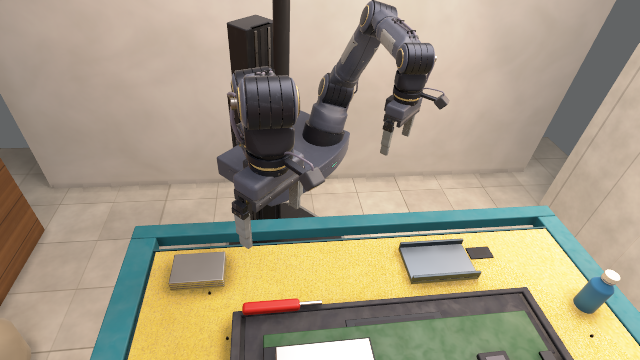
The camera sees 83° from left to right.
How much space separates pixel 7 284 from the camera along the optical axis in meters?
1.708

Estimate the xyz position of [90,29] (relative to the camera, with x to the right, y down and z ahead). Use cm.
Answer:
(-107.5, -70.5, 171.3)

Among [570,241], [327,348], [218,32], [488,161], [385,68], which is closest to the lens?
[327,348]

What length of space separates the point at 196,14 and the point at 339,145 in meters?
0.992

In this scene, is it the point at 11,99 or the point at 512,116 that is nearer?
the point at 11,99

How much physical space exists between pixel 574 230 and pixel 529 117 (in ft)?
2.480

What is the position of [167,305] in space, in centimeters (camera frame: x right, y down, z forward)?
(-36.4, 29.9, 87.2)

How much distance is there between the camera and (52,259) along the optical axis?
1867 millimetres

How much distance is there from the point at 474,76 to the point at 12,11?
2.334 m

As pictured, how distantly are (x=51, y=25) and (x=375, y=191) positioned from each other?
1940 mm

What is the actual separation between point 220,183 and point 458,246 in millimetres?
1712

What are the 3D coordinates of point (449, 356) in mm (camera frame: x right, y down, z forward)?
(275, 375, 777)

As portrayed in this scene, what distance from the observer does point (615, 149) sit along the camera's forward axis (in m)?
1.881

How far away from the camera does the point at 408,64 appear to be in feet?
2.628

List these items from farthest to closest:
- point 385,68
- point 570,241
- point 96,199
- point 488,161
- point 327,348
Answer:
1. point 488,161
2. point 96,199
3. point 385,68
4. point 570,241
5. point 327,348

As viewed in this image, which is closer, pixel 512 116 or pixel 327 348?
pixel 327 348

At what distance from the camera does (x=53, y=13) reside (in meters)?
1.650

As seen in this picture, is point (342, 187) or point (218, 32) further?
point (342, 187)

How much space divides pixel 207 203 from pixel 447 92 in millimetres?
1602

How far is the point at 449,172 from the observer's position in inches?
102.97

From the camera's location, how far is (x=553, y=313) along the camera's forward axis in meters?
0.923

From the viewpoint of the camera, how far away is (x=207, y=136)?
2.165m

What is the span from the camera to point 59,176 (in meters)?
2.209
